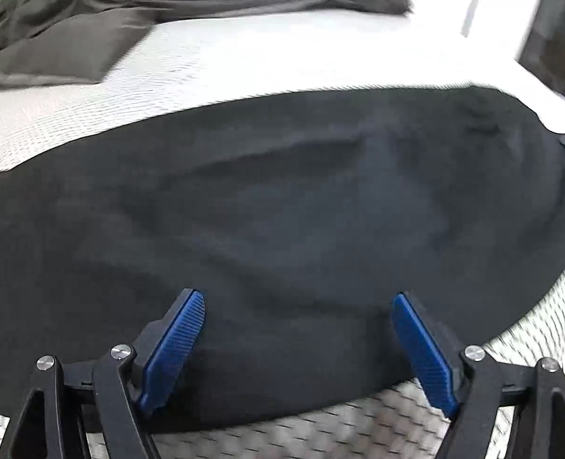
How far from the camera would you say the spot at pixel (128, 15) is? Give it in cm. Maybe 42 centimeters.
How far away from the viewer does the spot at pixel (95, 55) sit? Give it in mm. It's 341 millimeters away.
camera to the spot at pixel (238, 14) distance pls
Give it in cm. 58 centimeters or so.
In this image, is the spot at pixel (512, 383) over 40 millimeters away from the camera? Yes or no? Yes
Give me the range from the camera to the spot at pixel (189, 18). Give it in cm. It's about 57 centimeters away.
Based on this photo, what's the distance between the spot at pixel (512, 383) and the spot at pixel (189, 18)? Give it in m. Somewhere around 0.83 meters.
